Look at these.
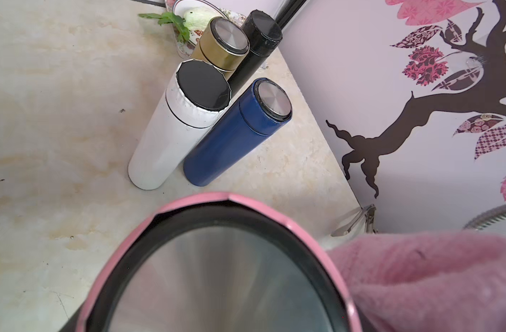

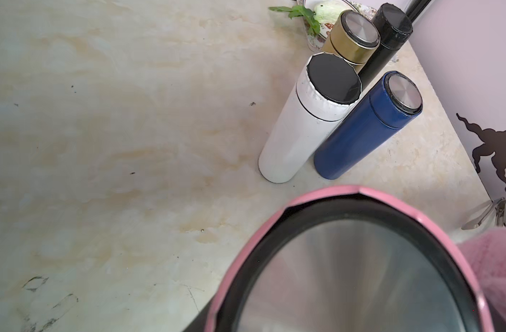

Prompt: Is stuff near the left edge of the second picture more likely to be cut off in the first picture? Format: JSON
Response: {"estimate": "yes"}

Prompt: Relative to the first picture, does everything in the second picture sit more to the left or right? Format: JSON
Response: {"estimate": "right"}

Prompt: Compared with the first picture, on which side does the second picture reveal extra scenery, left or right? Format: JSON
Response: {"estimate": "left"}

